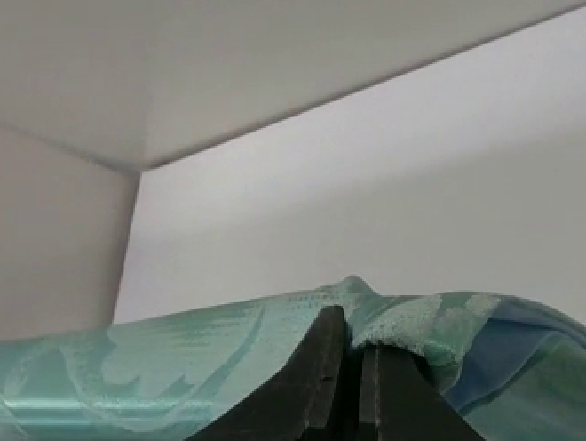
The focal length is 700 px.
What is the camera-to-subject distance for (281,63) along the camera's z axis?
78.2 centimetres

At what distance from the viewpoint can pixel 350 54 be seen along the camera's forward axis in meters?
0.75

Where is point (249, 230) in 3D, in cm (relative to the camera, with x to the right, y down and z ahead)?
(-5.1, 1.2, 86.7)

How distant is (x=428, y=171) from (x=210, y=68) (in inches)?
11.13

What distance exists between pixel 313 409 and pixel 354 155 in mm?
697

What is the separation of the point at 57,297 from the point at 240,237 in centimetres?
30.5

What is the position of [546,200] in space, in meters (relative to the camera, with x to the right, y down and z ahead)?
(0.219, -0.018, 0.583)

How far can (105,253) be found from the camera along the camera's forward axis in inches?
42.31

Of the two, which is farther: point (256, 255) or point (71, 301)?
point (71, 301)

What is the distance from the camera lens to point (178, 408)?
194mm

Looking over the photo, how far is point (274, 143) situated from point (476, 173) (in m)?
0.32

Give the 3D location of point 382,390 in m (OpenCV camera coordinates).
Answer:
(0.012, 0.023, 0.095)

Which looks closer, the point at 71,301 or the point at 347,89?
the point at 347,89

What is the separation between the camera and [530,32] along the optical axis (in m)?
0.66

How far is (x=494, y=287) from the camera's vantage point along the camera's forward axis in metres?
0.59

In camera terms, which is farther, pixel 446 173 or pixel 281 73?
pixel 281 73

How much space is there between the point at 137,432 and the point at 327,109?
667 mm

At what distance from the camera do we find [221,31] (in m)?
0.74

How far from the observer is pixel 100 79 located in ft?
2.82

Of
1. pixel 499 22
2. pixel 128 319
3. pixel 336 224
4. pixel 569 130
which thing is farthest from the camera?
pixel 128 319

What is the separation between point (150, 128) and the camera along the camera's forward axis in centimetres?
97.5

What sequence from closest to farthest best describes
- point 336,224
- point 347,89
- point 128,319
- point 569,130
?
1. point 569,130
2. point 336,224
3. point 347,89
4. point 128,319

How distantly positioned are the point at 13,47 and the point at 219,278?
34.5cm
